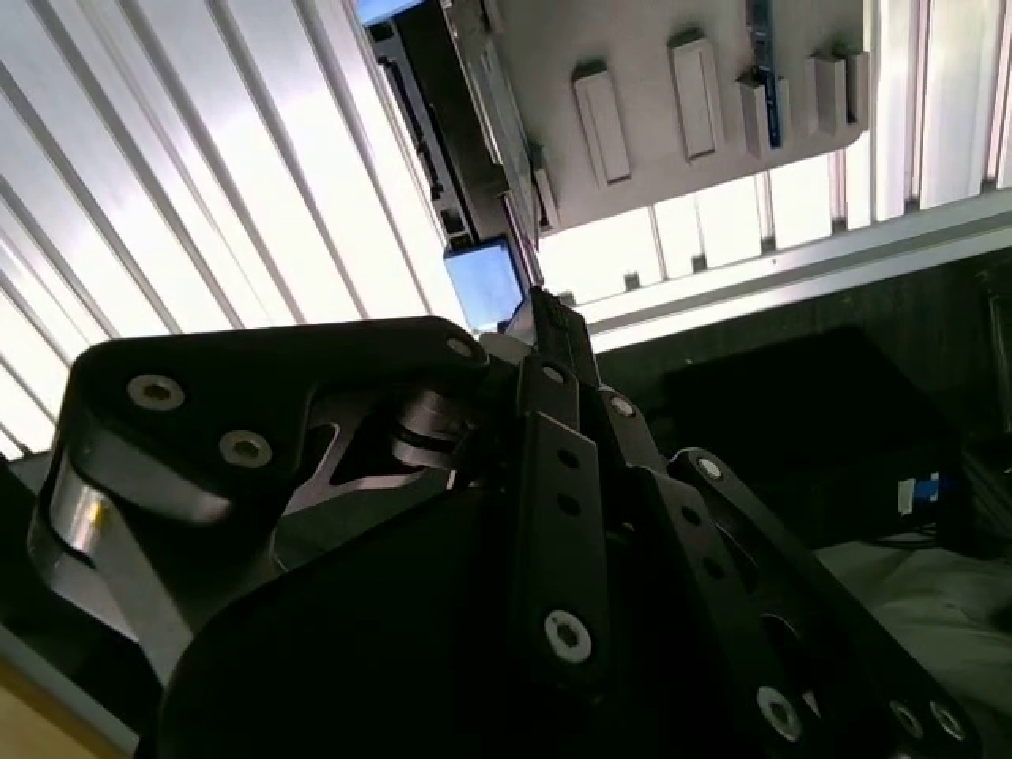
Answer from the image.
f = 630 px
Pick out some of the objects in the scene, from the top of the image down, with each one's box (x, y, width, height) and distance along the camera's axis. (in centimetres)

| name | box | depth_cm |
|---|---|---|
| blue square part | [446, 240, 77, 90] | 19.8 |
| black box | [664, 327, 304, 222] | 111.9 |

